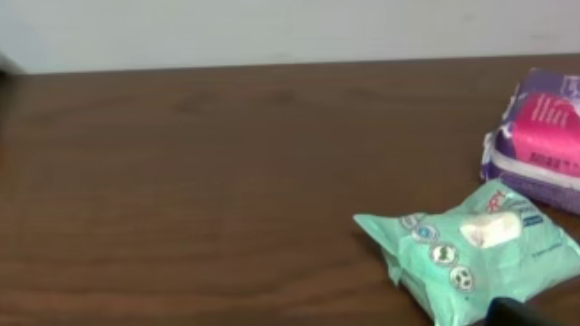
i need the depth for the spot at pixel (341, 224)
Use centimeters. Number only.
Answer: 40.2
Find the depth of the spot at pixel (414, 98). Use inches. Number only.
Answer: 22.5
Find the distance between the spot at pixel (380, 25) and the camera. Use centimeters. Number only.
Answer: 61.5
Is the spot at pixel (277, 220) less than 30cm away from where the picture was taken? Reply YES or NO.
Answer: NO
